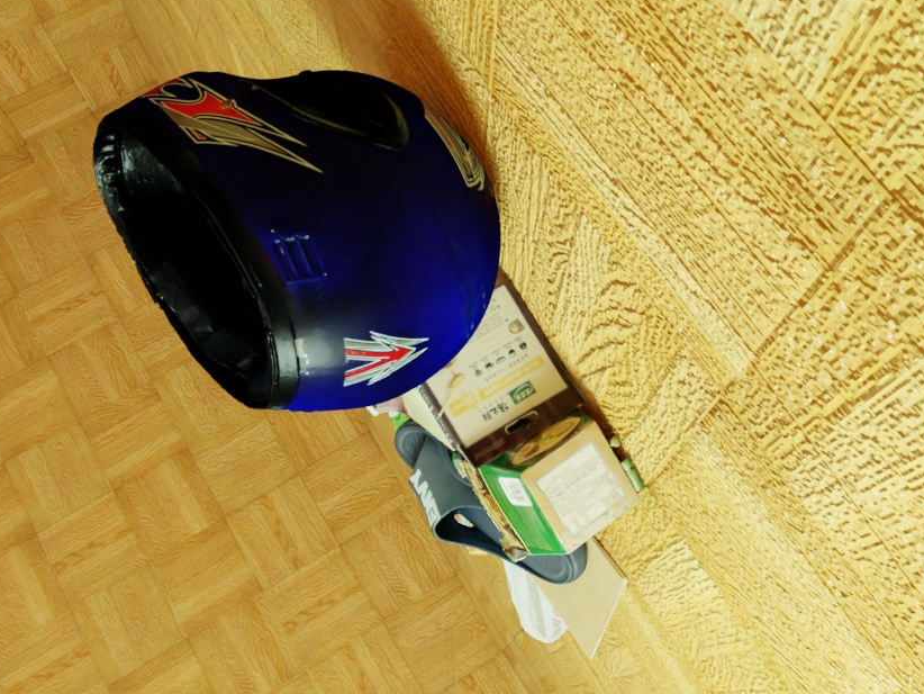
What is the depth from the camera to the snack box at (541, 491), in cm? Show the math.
Edge pixels: (494, 521), (627, 458)
True size parallel to the image plane ≈ 12.3 cm
Size in the image = √((627 − 494)² + (521 − 458)²) = 147 px
Focal length ≈ 1030 px
Distance = focal length × true size / size in the image = 1030 × 12.3 / 147 = 86.2 cm
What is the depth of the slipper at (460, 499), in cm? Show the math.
Edge pixels: (394, 425), (586, 569)
True size parallel to the image plane ≈ 26.5 cm
Size in the image = √((586 − 394)² + (569 − 425)²) = 240 px
Distance = focal length × true size / size in the image = 1030 × 26.5 / 240 = 113.7 cm
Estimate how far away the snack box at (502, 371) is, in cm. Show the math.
Edge pixels: (498, 283), (578, 408)
True size parallel to the image plane ≈ 12.6 cm
Size in the image = √((578 − 498)² + (408 − 283)²) = 148 px
Distance = focal length × true size / size in the image = 1030 × 12.6 / 148 = 87.7 cm
